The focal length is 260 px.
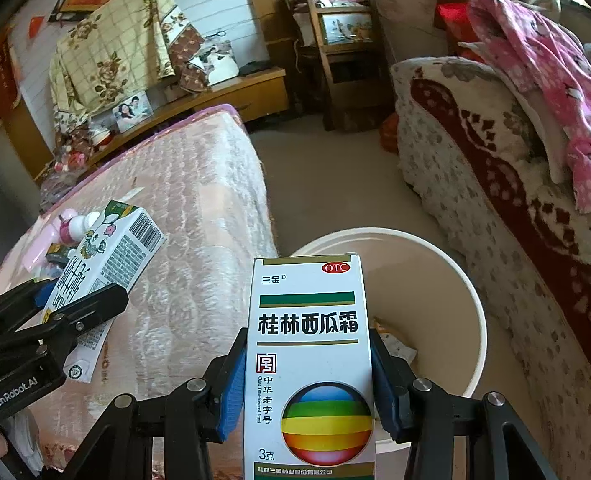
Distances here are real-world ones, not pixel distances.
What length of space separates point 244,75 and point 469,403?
1714 millimetres

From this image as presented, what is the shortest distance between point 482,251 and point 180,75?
5.283 ft

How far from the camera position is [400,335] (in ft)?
1.368

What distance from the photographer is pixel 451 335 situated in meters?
0.280

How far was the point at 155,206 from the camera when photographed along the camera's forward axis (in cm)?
35.1

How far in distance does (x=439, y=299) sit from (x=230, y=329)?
27.2cm

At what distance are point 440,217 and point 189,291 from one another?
0.754 metres

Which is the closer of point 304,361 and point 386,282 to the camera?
point 304,361

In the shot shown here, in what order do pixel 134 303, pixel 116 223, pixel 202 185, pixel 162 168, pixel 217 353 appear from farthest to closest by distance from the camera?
pixel 162 168
pixel 202 185
pixel 134 303
pixel 217 353
pixel 116 223

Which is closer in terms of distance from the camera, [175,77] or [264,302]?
[264,302]

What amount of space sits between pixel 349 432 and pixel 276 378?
35 millimetres

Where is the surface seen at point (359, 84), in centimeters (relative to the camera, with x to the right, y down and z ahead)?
(32.2, -82.6, 115.2)

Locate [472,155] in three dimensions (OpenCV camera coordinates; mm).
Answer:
(364, -189, 429)

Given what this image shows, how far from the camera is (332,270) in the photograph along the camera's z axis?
113 millimetres

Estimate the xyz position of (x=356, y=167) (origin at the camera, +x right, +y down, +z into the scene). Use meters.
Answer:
(0.267, -0.324, 1.090)

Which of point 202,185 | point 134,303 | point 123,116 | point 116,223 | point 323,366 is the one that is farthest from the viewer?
point 123,116

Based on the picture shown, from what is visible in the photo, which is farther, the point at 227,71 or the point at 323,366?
the point at 227,71

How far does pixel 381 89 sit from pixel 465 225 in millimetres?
993

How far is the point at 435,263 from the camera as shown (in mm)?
291

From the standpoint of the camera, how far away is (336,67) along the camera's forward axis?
1157 millimetres

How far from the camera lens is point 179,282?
0.760ft

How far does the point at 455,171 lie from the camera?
530mm

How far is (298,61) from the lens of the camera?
1.379m
